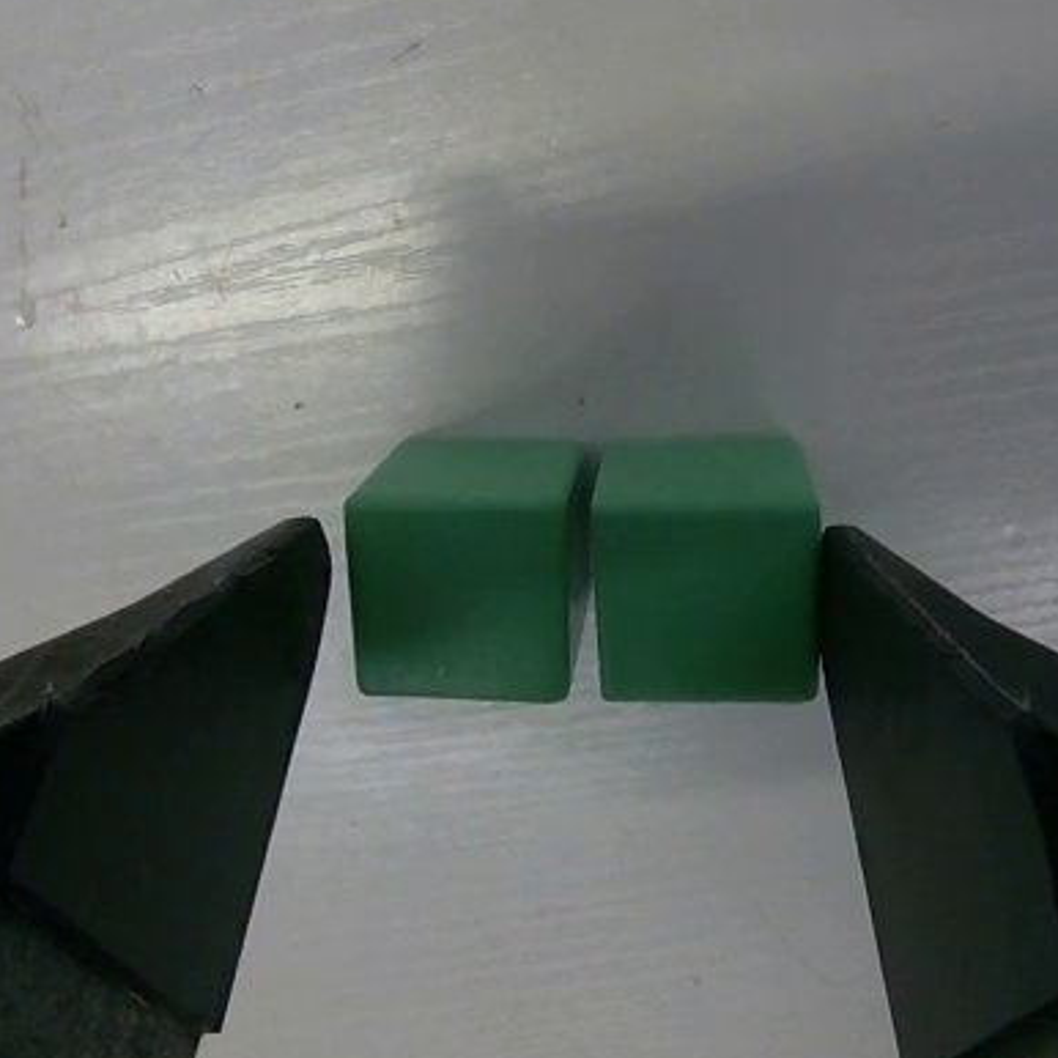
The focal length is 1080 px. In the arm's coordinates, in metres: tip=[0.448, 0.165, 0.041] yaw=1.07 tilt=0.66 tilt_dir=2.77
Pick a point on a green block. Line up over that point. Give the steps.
Green block: at (708, 522)
Where the gripper would land: (565, 549)
Gap right in the image ≈ 0.020 m
Gap up in the image ≈ 0.007 m
Image right, in the arm's axes = (cos(yaw), sin(yaw)) = (cos(1.07), sin(1.07)) = (0.480, 0.877)
Image up, in the arm's axes = (-sin(yaw), cos(yaw)) = (-0.877, 0.480)
Move = gap right * image right + gap up * image up = 0.020 * (0.480, 0.877) + 0.007 * (-0.877, 0.480) = (0.003, 0.021) m
Target = tip + move = (0.448, 0.165) + (0.003, 0.021) = (0.451, 0.186) m
Length of the move = sqrt(0.003^2 + 0.021^2) = 0.021 m
Lined up to begin with (within 0.02 m)? 0.021 >= 0.02, so no
